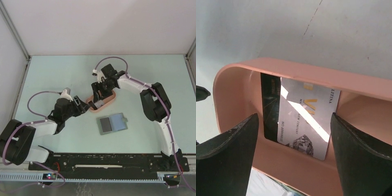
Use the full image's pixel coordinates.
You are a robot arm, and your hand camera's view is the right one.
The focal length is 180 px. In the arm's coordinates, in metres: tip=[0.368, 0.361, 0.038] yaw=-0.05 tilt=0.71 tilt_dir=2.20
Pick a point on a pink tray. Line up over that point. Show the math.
Pink tray: at (350, 81)
Spot straight below the gripper: (303, 109)
Gap right in the picture ≈ 0.044 m
Gap up in the picture ≈ 0.039 m
Picture right, in the arm's axes = (cos(yaw), sin(yaw)) = (cos(-0.05), sin(-0.05)) = (0.999, -0.050)
Picture up, in the arm's axes = (-sin(yaw), cos(yaw)) = (0.050, 0.999)
Move = gap right * picture right + gap up * picture up = 0.044 * (0.999, -0.050) + 0.039 * (0.050, 0.999) = (0.046, 0.037) m
Goal = tip + move = (0.368, 0.361) + (0.046, 0.037) = (0.414, 0.398) m
Length of the move = sqrt(0.046^2 + 0.037^2) = 0.059 m
Lined up before the move (within 0.02 m)? 0.059 >= 0.02, so no
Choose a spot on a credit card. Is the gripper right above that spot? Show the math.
Credit card: at (305, 118)
Spot straight below the gripper: (303, 109)
Gap right in the picture ≈ 0.001 m
Gap up in the picture ≈ -0.008 m
Picture right, in the arm's axes = (cos(yaw), sin(yaw)) = (cos(-0.05), sin(-0.05)) = (0.999, -0.050)
Picture up, in the arm's axes = (-sin(yaw), cos(yaw)) = (0.050, 0.999)
Move = gap right * picture right + gap up * picture up = 0.001 * (0.999, -0.050) + (-0.008) * (0.050, 0.999) = (0.001, -0.008) m
Goal = tip + move = (0.368, 0.361) + (0.001, -0.008) = (0.369, 0.353) m
Length of the move = sqrt(0.001^2 + (-0.008)^2) = 0.008 m
Lined up (within 0.02 m)? 0.008 < 0.02, so yes
